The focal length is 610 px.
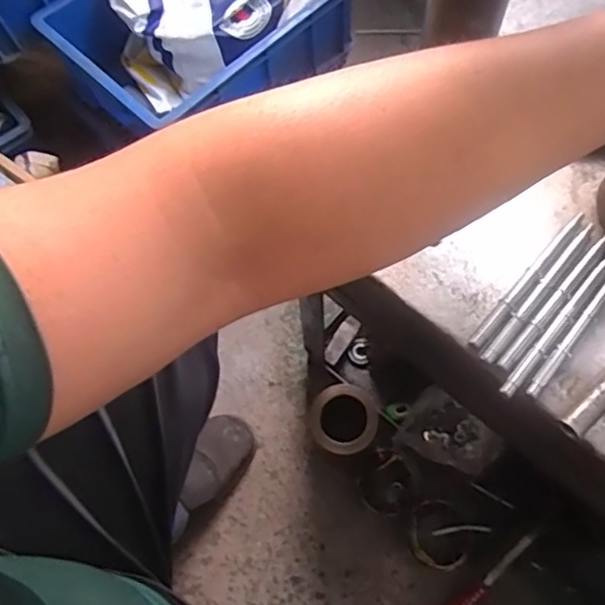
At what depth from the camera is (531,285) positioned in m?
0.51

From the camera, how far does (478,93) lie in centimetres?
26.4

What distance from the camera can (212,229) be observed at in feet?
0.81

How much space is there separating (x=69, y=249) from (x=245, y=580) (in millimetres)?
735

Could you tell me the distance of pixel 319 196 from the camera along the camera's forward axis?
24.9cm

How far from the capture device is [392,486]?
0.87 metres

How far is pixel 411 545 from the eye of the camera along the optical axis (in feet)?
2.71

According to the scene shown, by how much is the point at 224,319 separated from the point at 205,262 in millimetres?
42

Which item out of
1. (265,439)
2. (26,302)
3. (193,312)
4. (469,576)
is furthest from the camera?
(265,439)

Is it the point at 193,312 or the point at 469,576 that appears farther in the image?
the point at 469,576

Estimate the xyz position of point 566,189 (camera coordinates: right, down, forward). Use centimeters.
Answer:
(24.4, -10.4, 55.0)

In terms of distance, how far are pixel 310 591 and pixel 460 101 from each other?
75.3 cm

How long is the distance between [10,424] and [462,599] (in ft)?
2.42

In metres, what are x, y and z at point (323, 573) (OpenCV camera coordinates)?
(0.029, 0.367, 0.855)

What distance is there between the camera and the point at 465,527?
2.737 feet

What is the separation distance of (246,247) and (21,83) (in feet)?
3.25

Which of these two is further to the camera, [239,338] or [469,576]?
[239,338]

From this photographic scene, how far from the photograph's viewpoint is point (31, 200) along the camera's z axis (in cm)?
24.7

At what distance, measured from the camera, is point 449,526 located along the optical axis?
0.84m

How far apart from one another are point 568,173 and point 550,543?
510mm

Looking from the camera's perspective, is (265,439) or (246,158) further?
(265,439)

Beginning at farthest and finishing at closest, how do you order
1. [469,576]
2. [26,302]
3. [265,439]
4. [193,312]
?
[265,439]
[469,576]
[193,312]
[26,302]

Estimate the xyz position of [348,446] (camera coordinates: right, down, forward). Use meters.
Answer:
(0.058, 0.180, 0.780)
